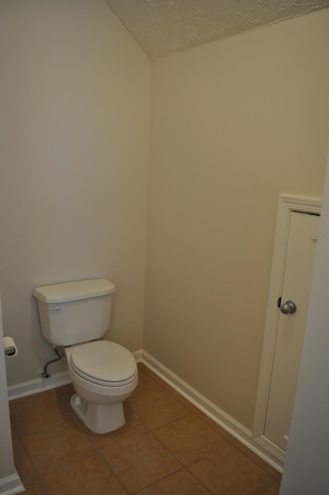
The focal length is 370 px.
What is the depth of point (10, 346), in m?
1.791
